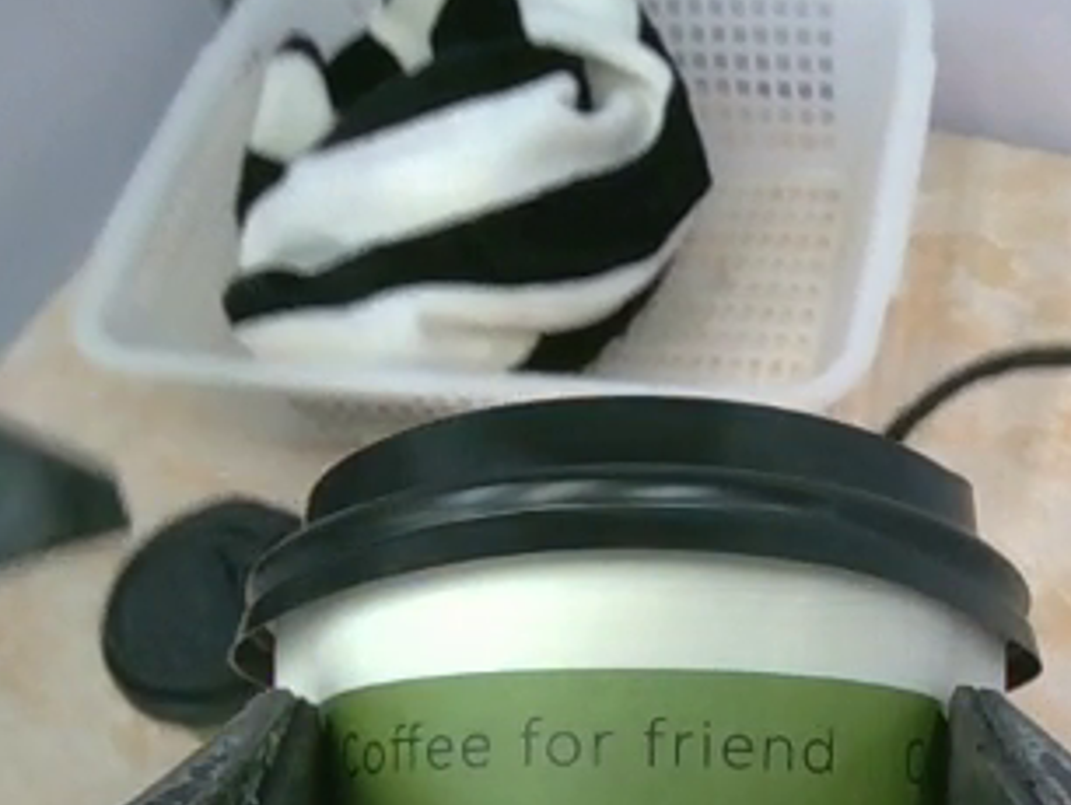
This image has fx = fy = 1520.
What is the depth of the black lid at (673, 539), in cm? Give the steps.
Actual span ≈ 6.3 cm
Edge pixels: (292, 538), (982, 541)
Span in pixels = √((982 − 292)² + (541 − 538)²) = 690 px
Depth = focal length × actual span / span in pixels = 1520 × 6.3 / 690 = 13.9 cm
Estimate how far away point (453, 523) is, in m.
0.127
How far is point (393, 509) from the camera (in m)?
0.131
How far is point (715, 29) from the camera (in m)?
0.728
